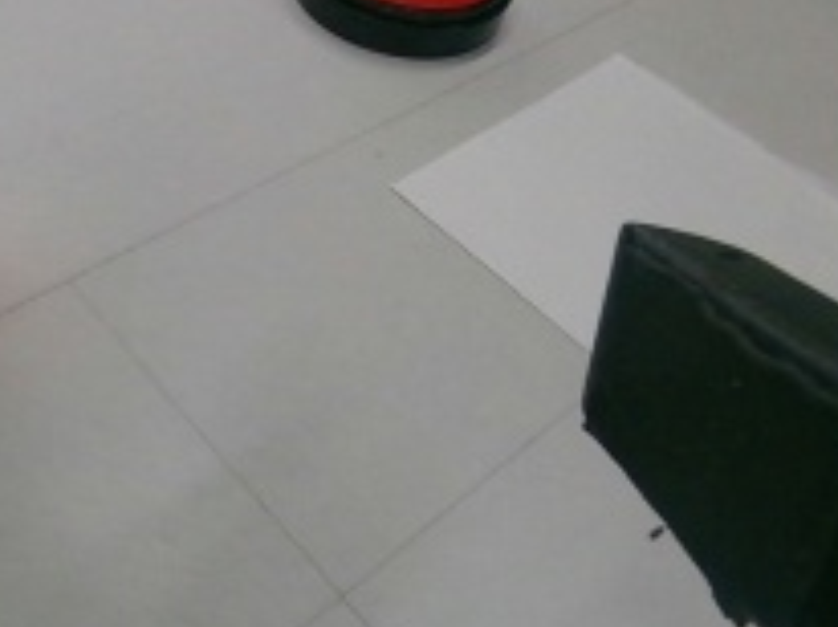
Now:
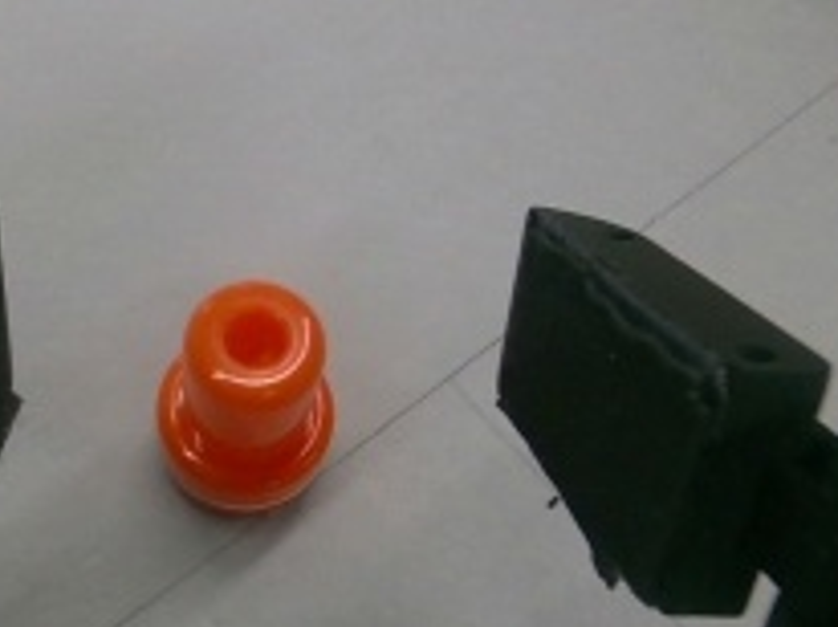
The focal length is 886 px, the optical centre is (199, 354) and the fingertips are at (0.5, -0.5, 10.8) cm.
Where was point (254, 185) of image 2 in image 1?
out of view
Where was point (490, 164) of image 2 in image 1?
[131, 155]
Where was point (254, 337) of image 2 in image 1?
out of view
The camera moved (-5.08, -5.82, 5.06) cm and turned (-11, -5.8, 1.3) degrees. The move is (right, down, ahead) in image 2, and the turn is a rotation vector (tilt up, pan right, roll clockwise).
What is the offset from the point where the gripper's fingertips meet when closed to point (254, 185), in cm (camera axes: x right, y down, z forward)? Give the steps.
In image 1: out of view, so can't triangulate
Depth ≈ 15.9 cm
Right of the camera = (x - centre x) * depth / focal length = (254 - 199) * 15.9 / 886 = 1.0 cm
Down from the camera = (y - centre y) * depth / focal length = (185 - 354) * 15.9 / 886 = -3.0 cm
From the fingertips = (right, down, depth) - fingertips = (1.0, -3.0, 15.9) - (0.5, -0.5, 10.8) = (0.5, -2.5, 5.1) cm
Between the fingers? no
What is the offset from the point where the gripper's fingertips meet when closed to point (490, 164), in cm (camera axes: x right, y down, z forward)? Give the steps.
In image 1: (131, 155)
Lens distortion: small
With the camera's turn undone = (131, 155) rotated by (11, 5.8, -1.3) degrees = (213, -33)
Parallax in x = 213 - 490 = -277 px
Pixels from centre = 213 - 199 = 14 px
Depth = (focal length * move right - pixels from centre * move ahead) / parallax = (886 * (-5.08) - 14 * 5.06) / (-277) = (-4500.88 - 70.84) / (-277) = -4571.72 / (-277) = 16.5 cm
Right of the camera = (x - centre x) * depth / focal length = (490 - 199) * 16.5 / 886 = 5.4 cm
Down from the camera = (y - centre y) * depth / focal length = (164 - 354) * 16.5 / 886 = -3.5 cm
From the fingertips = (right, down, depth) - fingertips = (5.4, -3.5, 16.5) - (0.5, -0.5, 10.8) = (4.9, -3.0, 5.7) cm
Between the fingers? no
